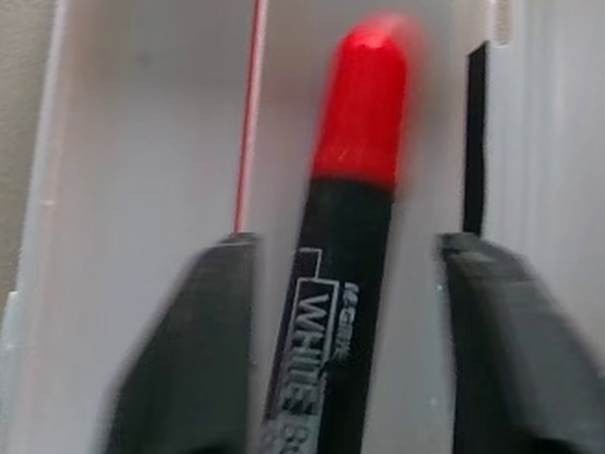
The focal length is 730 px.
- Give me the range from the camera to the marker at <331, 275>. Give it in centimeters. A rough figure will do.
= 13
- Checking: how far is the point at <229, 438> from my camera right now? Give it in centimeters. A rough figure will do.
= 8
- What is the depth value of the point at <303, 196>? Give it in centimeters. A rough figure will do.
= 15
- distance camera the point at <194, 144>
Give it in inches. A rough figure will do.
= 6
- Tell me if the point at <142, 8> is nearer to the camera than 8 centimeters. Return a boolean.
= False
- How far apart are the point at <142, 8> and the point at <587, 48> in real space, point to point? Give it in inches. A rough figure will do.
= 3
